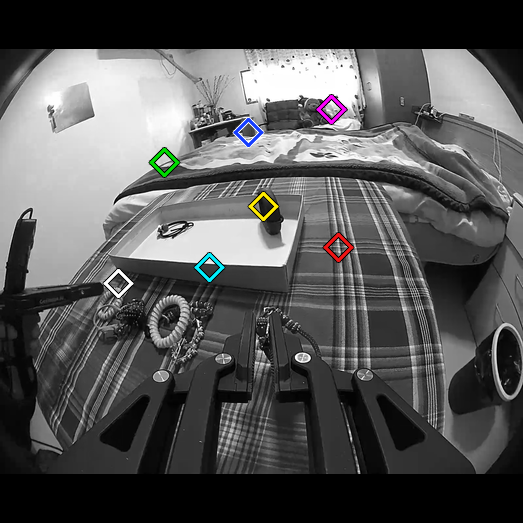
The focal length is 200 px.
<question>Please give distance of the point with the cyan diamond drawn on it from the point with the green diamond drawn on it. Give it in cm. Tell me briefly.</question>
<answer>About 213.3 cm, straight-line.</answer>
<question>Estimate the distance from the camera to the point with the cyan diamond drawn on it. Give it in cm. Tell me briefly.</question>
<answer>Estimated at 18.8 cm.</answer>
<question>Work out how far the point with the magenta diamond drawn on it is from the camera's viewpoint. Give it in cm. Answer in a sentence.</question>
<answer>I'd say 177.6 cm.</answer>
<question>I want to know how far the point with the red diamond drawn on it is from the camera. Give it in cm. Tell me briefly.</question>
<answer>Close to 22.2 cm.</answer>
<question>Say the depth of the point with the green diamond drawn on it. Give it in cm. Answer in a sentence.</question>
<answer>The depth is 173.2 cm.</answer>
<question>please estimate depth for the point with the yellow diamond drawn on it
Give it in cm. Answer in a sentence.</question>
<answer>The point with the yellow diamond drawn on it sits about 23.8 cm away.</answer>
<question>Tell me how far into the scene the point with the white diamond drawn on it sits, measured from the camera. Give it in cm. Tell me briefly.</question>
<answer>Approximately 24.7 cm.</answer>
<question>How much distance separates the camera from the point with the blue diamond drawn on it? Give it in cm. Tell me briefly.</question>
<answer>Around 207.4 cm.</answer>
